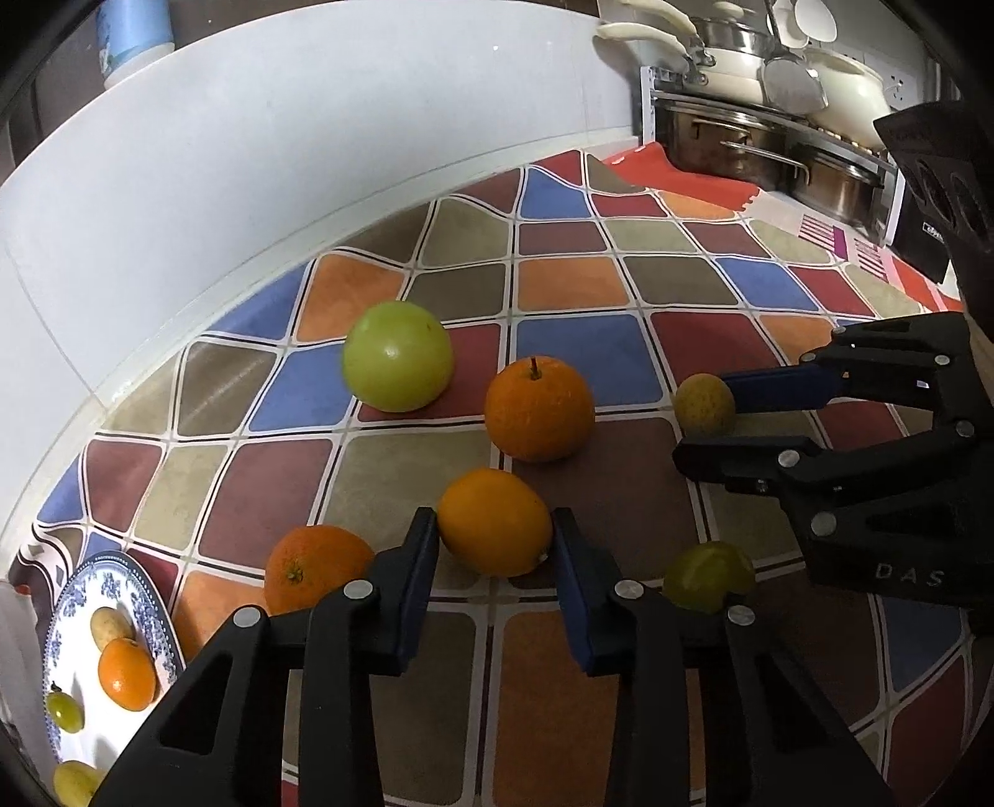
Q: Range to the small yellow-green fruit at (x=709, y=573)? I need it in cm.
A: 8.6 cm, roughly.
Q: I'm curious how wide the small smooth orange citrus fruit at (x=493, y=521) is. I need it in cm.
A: 3.6 cm or so.
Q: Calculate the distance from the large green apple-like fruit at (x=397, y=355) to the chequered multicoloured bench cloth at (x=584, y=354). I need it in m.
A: I'd say 0.091 m.
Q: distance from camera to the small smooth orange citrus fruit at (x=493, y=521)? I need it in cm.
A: About 10.4 cm.
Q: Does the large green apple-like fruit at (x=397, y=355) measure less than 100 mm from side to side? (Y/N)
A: Y
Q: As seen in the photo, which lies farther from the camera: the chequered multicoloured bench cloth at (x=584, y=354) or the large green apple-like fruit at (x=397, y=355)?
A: The chequered multicoloured bench cloth is further.
